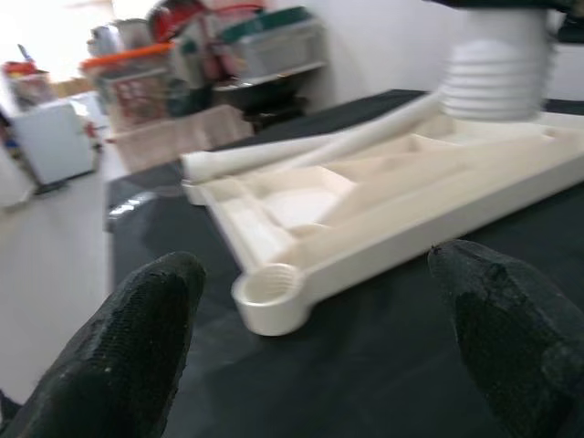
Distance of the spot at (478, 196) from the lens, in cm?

About 35.4 cm from the camera.

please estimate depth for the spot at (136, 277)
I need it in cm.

The camera is 7.8 cm from the spot at (136, 277).

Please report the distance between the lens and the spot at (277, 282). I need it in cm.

31.8 cm, roughly.

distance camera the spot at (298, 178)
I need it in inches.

21.4 in from the camera.

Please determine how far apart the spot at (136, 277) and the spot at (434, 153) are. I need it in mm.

That's roughly 475 mm.

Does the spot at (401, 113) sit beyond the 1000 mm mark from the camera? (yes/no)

no

